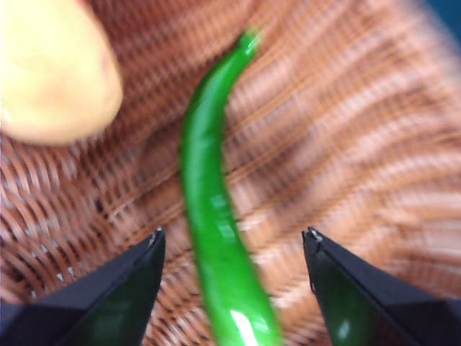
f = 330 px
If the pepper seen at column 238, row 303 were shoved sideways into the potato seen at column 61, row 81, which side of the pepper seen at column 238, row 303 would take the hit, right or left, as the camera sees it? left
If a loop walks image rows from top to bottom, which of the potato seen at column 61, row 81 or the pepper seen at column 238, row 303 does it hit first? the potato
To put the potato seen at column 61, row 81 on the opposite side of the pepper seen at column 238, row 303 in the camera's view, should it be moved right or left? right
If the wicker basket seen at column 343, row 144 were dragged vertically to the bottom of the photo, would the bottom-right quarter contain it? yes
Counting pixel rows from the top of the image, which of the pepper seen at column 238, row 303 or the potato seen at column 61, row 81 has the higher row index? the pepper
